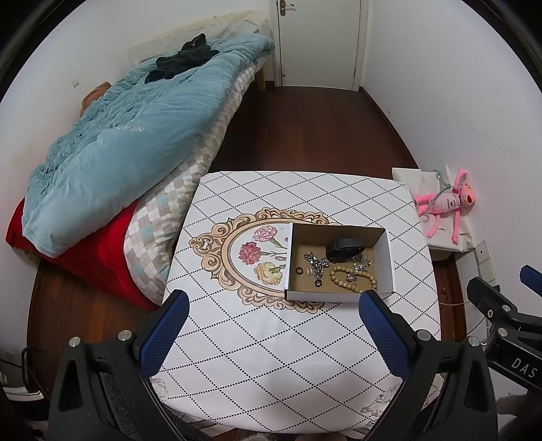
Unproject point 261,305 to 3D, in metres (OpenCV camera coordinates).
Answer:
(-0.019, 0.134, 0.351)

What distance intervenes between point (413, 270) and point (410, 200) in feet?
0.64

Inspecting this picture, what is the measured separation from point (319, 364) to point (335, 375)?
1.37 inches

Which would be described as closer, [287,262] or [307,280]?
[287,262]

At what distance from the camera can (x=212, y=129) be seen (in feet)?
2.17

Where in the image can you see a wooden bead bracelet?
(352, 278)

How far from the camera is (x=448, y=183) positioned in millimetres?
685

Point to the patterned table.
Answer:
[271,356]

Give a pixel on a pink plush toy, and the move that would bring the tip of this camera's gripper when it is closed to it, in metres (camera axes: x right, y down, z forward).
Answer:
(447, 203), offset (0.747, -0.150, 0.520)

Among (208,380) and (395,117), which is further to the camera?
(395,117)

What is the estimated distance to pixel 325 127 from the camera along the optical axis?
1.39 metres

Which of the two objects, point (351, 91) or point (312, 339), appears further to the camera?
point (351, 91)

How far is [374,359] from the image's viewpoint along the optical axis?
282 mm

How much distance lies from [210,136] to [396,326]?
28.53 inches

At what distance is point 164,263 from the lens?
432mm

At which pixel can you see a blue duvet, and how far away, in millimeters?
(129,135), 391 millimeters

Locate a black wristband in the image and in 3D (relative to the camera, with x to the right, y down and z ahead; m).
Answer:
(345, 247), at (0.127, 0.030, 0.346)

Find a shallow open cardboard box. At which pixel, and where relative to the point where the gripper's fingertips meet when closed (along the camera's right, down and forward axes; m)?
[384,264], offset (0.198, 0.026, 0.196)

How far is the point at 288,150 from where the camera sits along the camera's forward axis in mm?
1247

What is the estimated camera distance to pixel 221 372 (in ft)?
0.95

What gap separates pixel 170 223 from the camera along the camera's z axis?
0.47m

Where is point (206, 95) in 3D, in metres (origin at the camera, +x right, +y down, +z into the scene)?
(-0.230, -0.465, 0.584)

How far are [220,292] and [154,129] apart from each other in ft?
1.42
